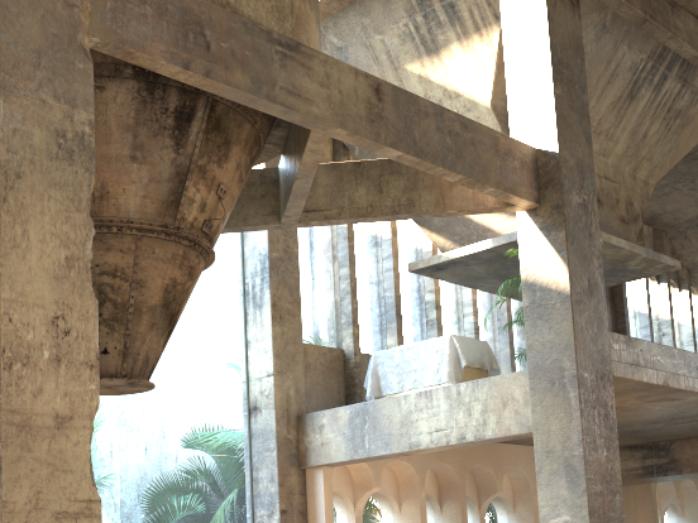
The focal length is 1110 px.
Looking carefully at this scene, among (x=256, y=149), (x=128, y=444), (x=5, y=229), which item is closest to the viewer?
(x=5, y=229)

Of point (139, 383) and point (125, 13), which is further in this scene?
point (139, 383)

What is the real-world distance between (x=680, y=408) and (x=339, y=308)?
195 inches

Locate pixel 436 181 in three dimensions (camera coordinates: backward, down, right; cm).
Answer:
(-1227, -86, 96)

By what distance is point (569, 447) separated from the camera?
11.3m

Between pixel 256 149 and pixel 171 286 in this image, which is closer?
pixel 171 286

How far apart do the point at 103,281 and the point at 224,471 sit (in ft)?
158

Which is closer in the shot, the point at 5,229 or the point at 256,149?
the point at 5,229

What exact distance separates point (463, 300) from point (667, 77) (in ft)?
15.0

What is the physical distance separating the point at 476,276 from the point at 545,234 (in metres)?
4.50

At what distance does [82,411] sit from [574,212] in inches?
281

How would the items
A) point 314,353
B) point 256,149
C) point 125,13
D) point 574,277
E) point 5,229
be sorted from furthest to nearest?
point 314,353 > point 574,277 > point 256,149 > point 125,13 > point 5,229

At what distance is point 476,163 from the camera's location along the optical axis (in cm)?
1138

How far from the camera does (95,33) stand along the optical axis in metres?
8.18

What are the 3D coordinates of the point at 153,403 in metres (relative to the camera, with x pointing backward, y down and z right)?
(-56.91, 7.30, -10.03)

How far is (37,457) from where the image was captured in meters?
6.00

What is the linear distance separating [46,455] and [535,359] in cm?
684

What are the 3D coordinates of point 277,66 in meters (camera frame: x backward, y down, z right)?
(-9.51, -1.59, -0.59)

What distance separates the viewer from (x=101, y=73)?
9361 millimetres

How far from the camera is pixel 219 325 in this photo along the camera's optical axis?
6164cm

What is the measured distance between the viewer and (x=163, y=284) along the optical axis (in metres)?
9.92

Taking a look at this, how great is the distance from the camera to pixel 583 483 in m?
11.1

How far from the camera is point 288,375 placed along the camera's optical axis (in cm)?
1481
